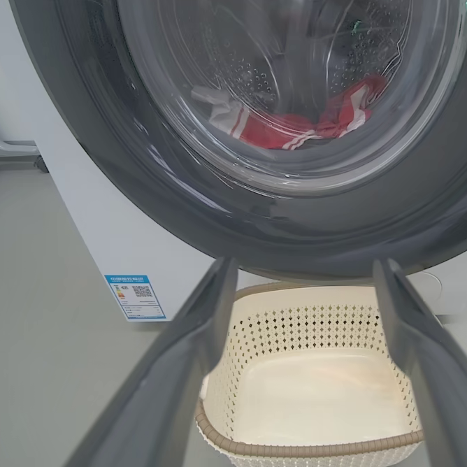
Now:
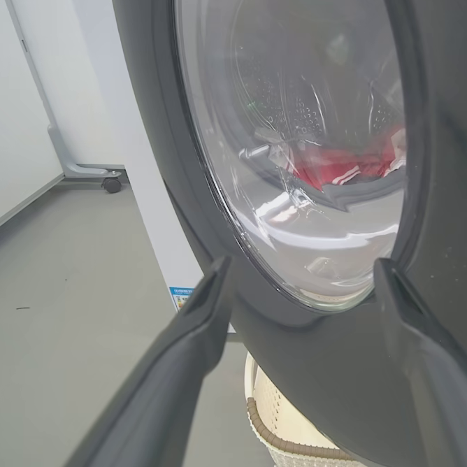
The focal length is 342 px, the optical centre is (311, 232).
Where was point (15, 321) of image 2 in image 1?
out of view
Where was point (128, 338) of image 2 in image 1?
[67, 331]
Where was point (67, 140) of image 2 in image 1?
out of view
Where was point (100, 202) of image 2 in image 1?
[32, 183]
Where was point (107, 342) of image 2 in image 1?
[43, 337]
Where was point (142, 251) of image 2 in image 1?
[82, 235]
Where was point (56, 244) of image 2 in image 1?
out of view
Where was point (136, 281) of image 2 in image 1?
[76, 269]
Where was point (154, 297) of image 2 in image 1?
[97, 285]
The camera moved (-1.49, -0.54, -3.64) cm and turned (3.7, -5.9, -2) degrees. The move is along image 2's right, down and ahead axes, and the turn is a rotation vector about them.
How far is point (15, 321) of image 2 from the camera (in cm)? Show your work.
Same point in image 1: out of view, so can't triangulate
Depth ≈ 60.9 cm
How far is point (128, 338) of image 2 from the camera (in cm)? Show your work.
Same point in image 1: (67, 331)
Lens distortion: too large to triangulate
Depth ≈ 59.8 cm
